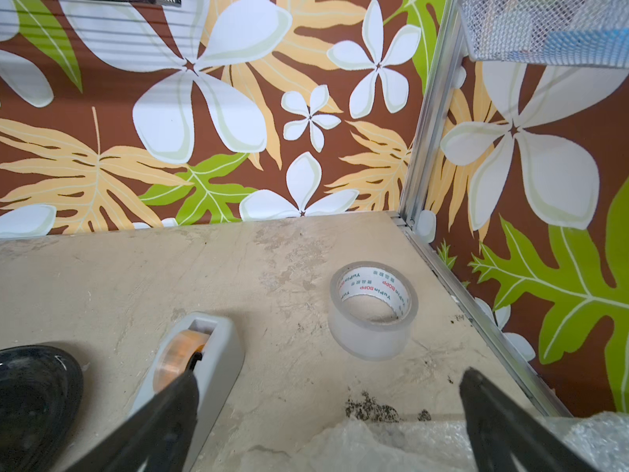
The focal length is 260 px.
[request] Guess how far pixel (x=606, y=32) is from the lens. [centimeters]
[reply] 15.3 cm
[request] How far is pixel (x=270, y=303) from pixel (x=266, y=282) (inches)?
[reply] 1.4 in
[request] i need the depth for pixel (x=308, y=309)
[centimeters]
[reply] 32.3 cm
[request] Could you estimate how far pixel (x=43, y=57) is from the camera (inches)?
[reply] 13.4 in
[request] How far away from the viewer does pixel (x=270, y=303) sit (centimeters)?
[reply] 32.9 cm
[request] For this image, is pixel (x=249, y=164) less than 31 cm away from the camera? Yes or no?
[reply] no
